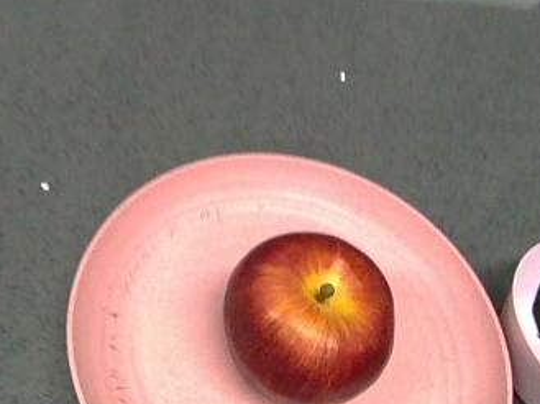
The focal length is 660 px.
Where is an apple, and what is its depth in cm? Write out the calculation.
Location: (307, 304)
Edge pixels: (224, 319), (393, 319)
Span in the image = 393 − 224 = 169 px
Physical span ≈ 7.6 cm
Distance = focal length × physical span / span in the image = 660 × 7.6 / 169 = 29.7 cm
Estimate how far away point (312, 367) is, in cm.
28.0
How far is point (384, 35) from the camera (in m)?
0.573
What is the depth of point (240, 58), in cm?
52.3
